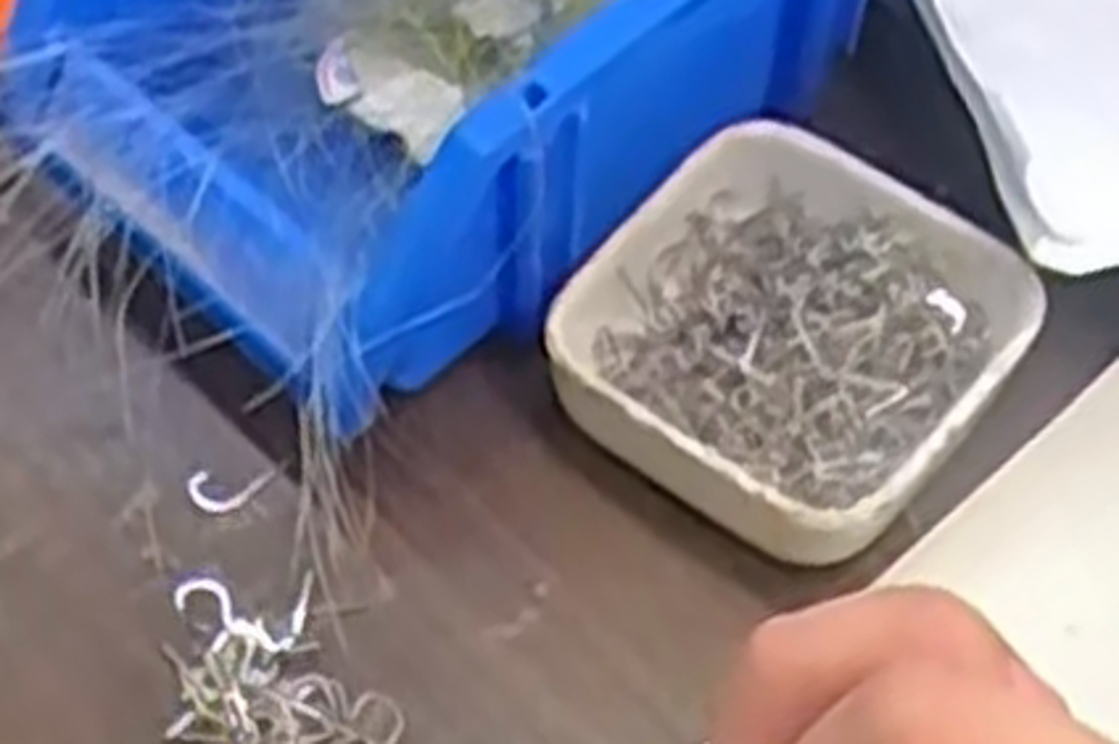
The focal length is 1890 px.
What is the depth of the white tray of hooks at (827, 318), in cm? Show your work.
Edge pixels: (613, 233), (947, 463)
Actual span ≈ 8.6 cm
Span in pixels = √((947 − 613)² + (463 − 233)²) = 406 px
Depth = focal length × actual span ÷ span in pixels = 1890 × 8.6 ÷ 406 = 40.0 cm
